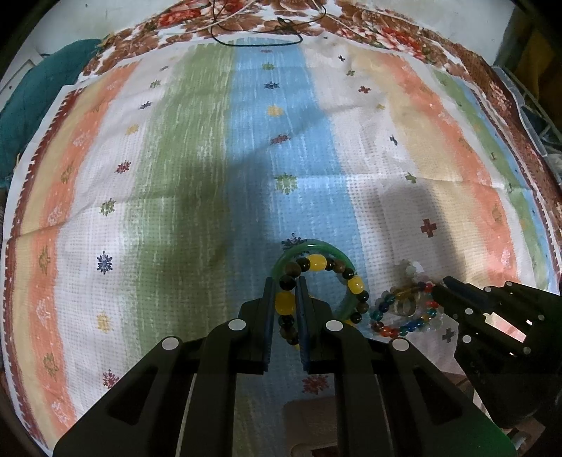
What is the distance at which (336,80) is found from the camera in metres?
0.268

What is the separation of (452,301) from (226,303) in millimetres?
181

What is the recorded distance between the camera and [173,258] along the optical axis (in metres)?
0.165

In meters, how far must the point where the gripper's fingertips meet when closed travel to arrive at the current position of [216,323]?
0.066

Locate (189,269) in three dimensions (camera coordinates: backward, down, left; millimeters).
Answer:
(-164, 31, 78)

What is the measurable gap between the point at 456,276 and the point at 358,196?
14.1 centimetres

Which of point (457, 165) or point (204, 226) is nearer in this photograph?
point (204, 226)

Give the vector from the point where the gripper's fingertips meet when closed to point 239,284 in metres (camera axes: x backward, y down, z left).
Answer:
(-0.034, 0.006, 0.035)

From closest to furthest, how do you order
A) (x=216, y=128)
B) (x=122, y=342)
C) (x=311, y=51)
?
1. (x=122, y=342)
2. (x=216, y=128)
3. (x=311, y=51)

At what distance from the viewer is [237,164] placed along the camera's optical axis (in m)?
0.201

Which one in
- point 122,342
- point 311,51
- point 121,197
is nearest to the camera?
point 122,342

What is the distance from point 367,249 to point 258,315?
0.416ft

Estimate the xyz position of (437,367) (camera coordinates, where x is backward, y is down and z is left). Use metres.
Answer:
(-0.142, 0.134, -0.152)

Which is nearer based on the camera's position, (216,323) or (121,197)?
(216,323)

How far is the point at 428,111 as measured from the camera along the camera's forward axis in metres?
0.275

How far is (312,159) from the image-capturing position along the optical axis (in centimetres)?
20.6

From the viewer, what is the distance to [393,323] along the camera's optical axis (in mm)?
158

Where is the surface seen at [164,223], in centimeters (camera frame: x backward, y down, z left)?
(-17.4, -0.8, 10.9)

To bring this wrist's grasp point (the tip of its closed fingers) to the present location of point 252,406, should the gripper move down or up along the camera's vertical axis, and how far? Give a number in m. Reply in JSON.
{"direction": "down", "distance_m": 0.102}

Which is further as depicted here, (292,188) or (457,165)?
(457,165)

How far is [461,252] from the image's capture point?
18.5 cm

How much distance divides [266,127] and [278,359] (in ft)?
0.749

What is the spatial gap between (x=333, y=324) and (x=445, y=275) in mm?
176

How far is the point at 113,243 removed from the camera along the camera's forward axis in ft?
0.527

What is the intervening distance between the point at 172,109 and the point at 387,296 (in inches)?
12.95

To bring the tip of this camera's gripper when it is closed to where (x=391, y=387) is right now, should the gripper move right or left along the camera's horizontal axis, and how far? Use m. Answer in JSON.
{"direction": "right", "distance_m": 0.036}

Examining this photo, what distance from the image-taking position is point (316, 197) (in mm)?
193
